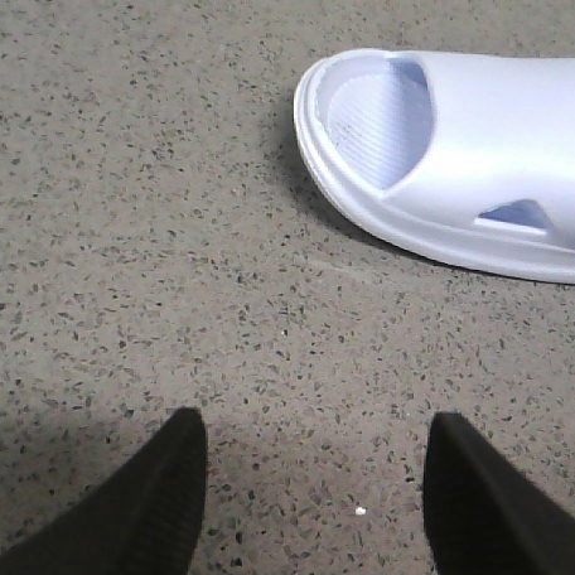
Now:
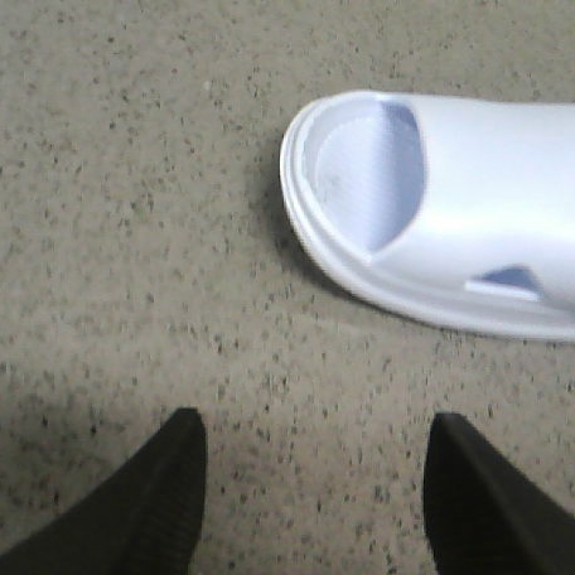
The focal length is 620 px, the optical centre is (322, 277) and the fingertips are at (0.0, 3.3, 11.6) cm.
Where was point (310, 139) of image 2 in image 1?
[322, 88]
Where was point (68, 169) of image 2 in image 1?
[92, 119]
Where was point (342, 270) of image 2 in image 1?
[355, 207]
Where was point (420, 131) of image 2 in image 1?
[428, 82]
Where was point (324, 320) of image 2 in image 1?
[338, 260]
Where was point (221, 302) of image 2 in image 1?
[239, 238]
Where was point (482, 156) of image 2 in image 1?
[489, 101]
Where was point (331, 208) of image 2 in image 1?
[343, 151]
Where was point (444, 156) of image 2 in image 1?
[453, 102]
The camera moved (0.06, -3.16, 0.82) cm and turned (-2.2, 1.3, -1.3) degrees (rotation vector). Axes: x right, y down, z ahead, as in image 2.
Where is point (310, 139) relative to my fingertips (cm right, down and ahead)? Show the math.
Same point in image 1: (322, 88)
Lens distortion: small
Without the rotation = (322, 88) rotated by (2.2, -1.3, 1.3) degrees = (312, 62)
Shift in y = 62 − 139 = -77 px
Pixels from centre = 62 − 277 = -215 px
Depth = (focal length × move down − pixels from centre × move ahead) ÷ shift = (620 × (-3.16) − (-215) × 0.82) ÷ (-77) = (-1959.2 − (-176.3)) ÷ (-77) = -1782.9 ÷ (-77) = 23.2 cm
Right of the camera = (x − centre x) × depth ÷ focal length = (310 − 322) × 23.2 ÷ 620 = -0.4 cm
Down from the camera = (y − centre y) × depth ÷ focal length = (139 − 277) × 23.2 ÷ 620 = -5.2 cm
From the fingertips = (right, down, depth) − fingertips = (-0.4, -5.2, 23.2) − (0.0, 3.3, 11.6) = (-0.4, -8.5, 11.6) cm
Is that point where the fingertips would close? no
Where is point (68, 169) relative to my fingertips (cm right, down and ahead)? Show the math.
Same point in image 1: (92, 119)
Lens distortion: small
Without the rotation = (92, 119) rotated by (2.2, -1.3, 1.3) degrees = (77, 86)
Shift in y = 86 − 169 = -83 px
Pixels from centre = 86 − 277 = -191 px
Depth = (focal length × move down − pixels from centre × move ahead) ÷ shift = (620 × (-3.16) − (-191) × 0.82) ÷ (-83) = (-1959.2 − (-156.62)) ÷ (-83) = -1802.58 ÷ (-83) = 21.7 cm
Right of the camera = (x − centre x) × depth ÷ focal length = (68 − 322) × 21.7 ÷ 620 = -8.9 cm
Down from the camera = (y − centre y) × depth ÷ focal length = (169 − 277) × 21.7 ÷ 620 = -3.8 cm
From the fingertips = (right, down, depth) − fingertips = (-8.9, -3.8, 21.7) − (0.0, 3.3, 11.6) = (-8.9, -7.1, 10.1) cm
Is that point where the fingertips would close? no
